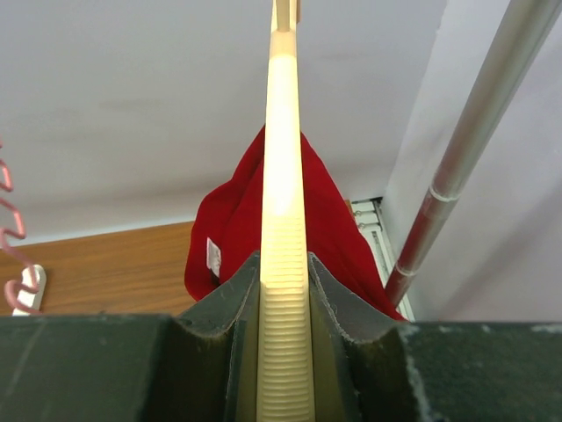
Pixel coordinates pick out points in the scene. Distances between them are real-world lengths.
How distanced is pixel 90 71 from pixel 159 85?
0.082 m

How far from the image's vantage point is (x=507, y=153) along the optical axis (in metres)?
0.329

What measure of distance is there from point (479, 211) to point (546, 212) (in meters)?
0.095

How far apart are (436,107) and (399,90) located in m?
0.068

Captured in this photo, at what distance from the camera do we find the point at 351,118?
54.0 centimetres

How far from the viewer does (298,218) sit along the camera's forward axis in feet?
0.406

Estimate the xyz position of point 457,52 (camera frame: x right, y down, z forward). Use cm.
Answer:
(19.9, -19.2, 39.9)

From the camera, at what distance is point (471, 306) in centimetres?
42.5

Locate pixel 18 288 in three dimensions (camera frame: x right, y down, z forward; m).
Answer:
(-0.482, 0.129, 0.609)

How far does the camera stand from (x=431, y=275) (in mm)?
527

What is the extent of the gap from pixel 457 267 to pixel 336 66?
1.020 ft

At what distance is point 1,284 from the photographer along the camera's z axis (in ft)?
2.046

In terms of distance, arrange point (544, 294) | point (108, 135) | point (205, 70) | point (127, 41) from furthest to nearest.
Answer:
1. point (108, 135)
2. point (205, 70)
3. point (127, 41)
4. point (544, 294)

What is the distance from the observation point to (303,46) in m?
0.434

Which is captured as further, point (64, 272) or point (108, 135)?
point (64, 272)

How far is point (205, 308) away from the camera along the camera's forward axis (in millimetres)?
87

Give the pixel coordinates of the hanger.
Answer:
(282, 176)

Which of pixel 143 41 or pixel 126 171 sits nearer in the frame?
pixel 143 41
